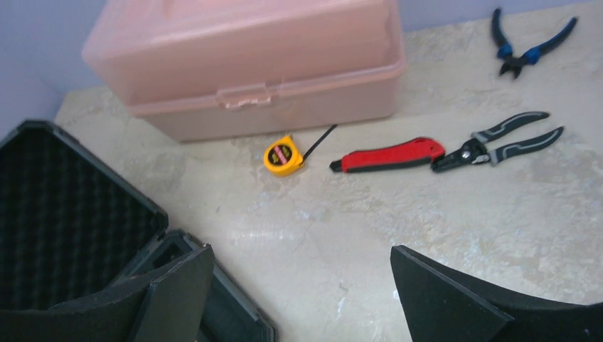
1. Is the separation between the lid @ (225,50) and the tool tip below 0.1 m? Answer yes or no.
no
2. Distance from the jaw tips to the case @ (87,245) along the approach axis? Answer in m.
0.16 m
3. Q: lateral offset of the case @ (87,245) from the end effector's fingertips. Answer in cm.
30 cm to the left
